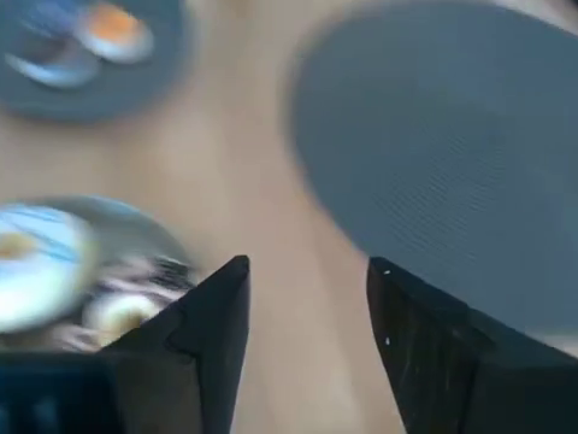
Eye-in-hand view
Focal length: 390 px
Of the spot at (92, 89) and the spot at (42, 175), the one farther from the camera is the spot at (92, 89).
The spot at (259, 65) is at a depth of 36.1 cm.
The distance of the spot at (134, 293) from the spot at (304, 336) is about 10.1 cm.
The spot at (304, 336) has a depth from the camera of 23.4 cm.
